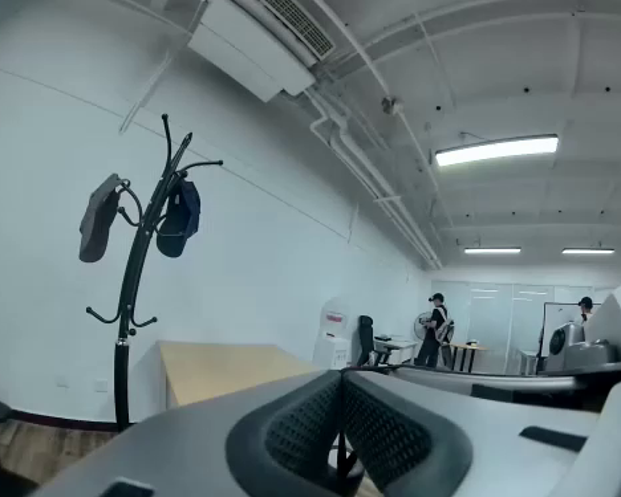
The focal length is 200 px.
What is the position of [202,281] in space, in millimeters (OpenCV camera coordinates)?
(-869, 247, 1530)

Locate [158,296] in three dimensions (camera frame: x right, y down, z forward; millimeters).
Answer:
(-1115, 313, 1293)

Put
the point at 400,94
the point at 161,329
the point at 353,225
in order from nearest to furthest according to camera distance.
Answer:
1. the point at 161,329
2. the point at 400,94
3. the point at 353,225

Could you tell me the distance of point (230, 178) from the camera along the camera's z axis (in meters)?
1.77

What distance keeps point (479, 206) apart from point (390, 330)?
3.19 metres

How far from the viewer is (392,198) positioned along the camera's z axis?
8.748 ft

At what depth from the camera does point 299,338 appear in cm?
211.2

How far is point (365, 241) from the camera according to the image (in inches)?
123.81

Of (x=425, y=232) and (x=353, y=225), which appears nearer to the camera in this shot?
(x=353, y=225)

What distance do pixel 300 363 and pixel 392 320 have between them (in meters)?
2.73

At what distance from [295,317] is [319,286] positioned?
1.584ft

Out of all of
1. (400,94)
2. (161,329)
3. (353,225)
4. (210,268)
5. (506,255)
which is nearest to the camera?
(161,329)

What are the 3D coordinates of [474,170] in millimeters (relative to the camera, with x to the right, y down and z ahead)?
(2617, -1387, 2602)

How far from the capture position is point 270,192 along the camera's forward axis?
80.41 inches

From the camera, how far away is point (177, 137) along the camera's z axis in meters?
1.46

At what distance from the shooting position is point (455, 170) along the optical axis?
278.2cm

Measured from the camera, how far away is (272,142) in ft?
6.86

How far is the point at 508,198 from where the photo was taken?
269.9 cm

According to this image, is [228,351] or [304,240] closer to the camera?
[228,351]

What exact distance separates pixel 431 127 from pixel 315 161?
162.6 centimetres

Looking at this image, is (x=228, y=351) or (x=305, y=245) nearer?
(x=228, y=351)

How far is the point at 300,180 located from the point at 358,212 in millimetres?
1171

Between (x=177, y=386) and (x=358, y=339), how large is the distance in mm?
2579
